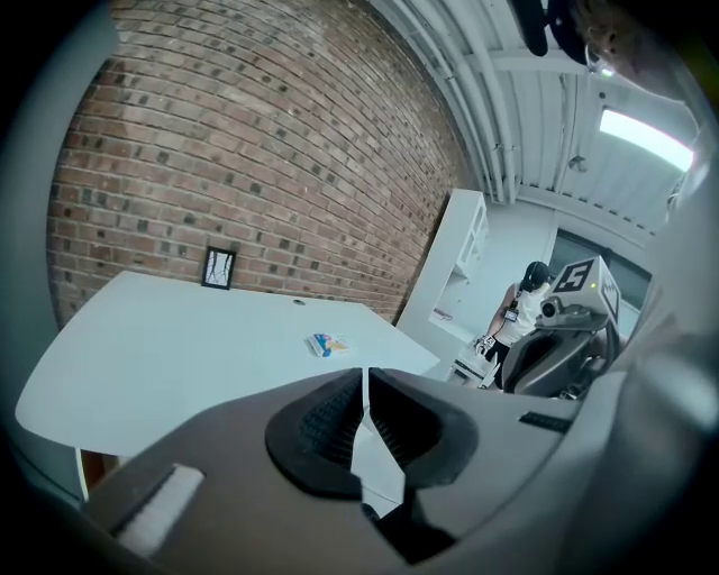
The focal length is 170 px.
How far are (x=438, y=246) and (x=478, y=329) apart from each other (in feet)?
4.20

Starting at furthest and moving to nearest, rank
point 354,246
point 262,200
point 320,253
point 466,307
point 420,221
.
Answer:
point 466,307 > point 420,221 > point 354,246 > point 320,253 > point 262,200

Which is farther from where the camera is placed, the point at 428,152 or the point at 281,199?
the point at 428,152

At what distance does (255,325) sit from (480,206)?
67.85 inches

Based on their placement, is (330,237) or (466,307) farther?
(466,307)

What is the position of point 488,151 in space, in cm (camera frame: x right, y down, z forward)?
(128.3, -136.6, 120.8)

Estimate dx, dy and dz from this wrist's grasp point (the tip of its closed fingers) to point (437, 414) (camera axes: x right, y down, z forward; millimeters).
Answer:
(20, -5, -59)

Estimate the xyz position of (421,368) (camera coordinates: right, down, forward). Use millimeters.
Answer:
(236, 327, 604)

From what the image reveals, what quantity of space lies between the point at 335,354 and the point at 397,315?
118.4 cm

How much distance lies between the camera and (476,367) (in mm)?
1034

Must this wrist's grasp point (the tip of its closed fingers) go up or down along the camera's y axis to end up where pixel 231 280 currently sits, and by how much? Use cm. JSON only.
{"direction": "up", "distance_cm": 7.5}

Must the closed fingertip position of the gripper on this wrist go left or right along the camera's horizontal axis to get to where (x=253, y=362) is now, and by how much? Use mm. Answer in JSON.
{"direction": "left", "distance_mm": 262}

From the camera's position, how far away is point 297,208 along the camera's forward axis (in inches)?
26.36

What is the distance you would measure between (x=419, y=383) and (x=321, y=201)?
809mm

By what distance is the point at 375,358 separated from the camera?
0.57m

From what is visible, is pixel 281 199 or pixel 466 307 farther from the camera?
pixel 466 307

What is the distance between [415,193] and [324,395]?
131.1cm

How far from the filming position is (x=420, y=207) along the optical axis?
47.25 inches

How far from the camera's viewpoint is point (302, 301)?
78.6cm

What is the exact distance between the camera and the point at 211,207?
1.498 feet

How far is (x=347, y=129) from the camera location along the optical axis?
63.4cm

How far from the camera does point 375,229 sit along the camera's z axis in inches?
39.64

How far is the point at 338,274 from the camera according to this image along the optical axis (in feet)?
3.15

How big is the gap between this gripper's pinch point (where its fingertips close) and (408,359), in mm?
609

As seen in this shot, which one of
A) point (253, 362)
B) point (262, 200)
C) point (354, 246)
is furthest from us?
point (354, 246)

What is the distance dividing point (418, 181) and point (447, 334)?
1.16 meters

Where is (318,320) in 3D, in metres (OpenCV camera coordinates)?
(-0.175, 0.144, 0.674)
